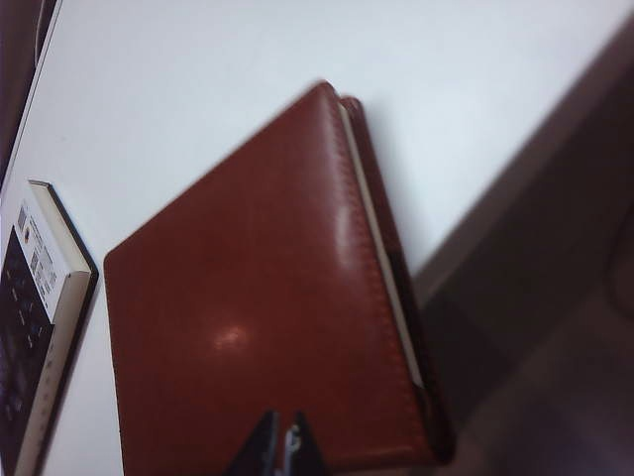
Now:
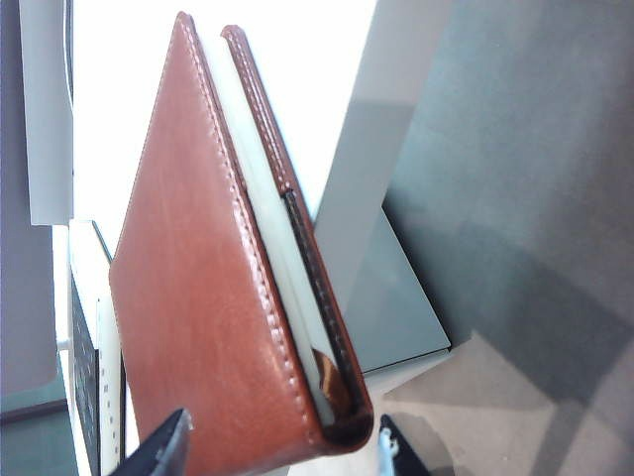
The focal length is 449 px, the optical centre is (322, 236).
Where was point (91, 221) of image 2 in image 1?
[47, 185]
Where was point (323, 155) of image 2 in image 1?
[434, 232]
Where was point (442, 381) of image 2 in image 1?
hidden
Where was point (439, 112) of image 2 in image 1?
hidden
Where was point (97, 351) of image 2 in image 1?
[53, 326]
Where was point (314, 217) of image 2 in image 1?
[413, 278]
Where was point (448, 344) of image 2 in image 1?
hidden
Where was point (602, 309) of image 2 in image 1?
[488, 343]
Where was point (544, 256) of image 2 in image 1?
[448, 289]
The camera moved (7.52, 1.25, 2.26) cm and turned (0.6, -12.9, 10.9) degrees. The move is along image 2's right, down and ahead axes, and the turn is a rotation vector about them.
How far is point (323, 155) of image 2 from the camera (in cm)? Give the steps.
Match in image 1: (434, 232)
Lens distortion: small
Without the rotation = (434, 232) rotated by (-0.6, 12.9, -10.9) degrees = (546, 203)
Disparity in x = 546 − 323 = 223 px
Pixels from centre = 546 − 322 = 224 px
Depth = (focal length × move right − pixels from centre × move ahead) / disparity = (449 × 7.52 − 224 × 2.26) / 223 = (3376.48 − 506.24) / 223 = 2870.24 / 223 = 12.9 cm
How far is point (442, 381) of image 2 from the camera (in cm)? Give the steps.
Match in image 1: hidden, so can't triangulate
Depth by eye ≈ 109.1 cm
